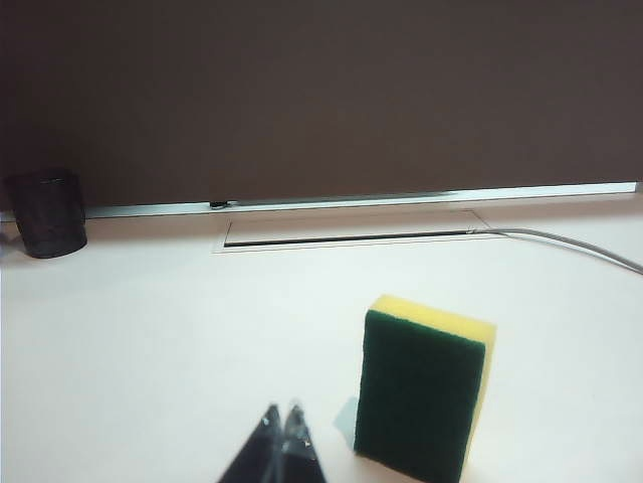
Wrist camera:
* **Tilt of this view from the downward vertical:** 66 degrees
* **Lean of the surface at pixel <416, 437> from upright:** 6 degrees
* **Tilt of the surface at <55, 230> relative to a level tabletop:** 89 degrees
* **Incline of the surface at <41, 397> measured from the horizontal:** 0 degrees
